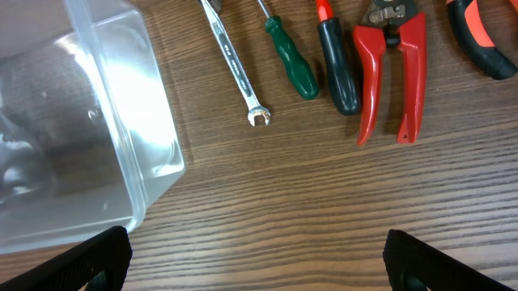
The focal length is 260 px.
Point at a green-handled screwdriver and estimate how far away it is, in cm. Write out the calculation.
Pixel: (289, 60)
Edges: (278, 53), (295, 44)
Size in pixels = sqrt((295 - 278)^2 + (53 - 44)^2) = 19 px
Actual size ≈ 1.6 cm
Distance from the camera = focal length * actual size / size in pixels = 260 * 1.6 / 19 = 21.9 cm
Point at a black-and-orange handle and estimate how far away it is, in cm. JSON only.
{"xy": [477, 40], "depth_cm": 18.6}
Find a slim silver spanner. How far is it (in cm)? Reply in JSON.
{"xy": [235, 69], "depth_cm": 22.1}
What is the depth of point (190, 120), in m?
0.253
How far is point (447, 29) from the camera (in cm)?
20.2
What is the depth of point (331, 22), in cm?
19.9
